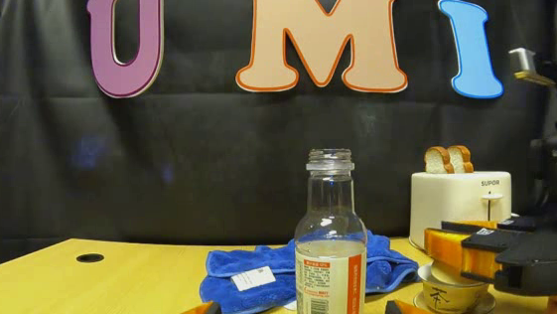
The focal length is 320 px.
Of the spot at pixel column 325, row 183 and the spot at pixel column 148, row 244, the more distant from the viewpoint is the spot at pixel column 148, row 244.
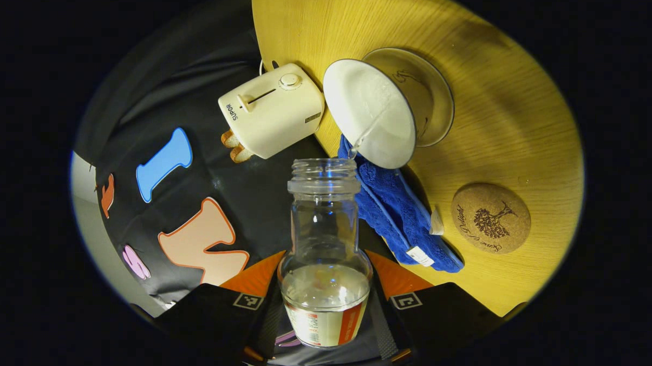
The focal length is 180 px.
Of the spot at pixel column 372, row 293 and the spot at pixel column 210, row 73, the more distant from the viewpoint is the spot at pixel column 210, row 73.
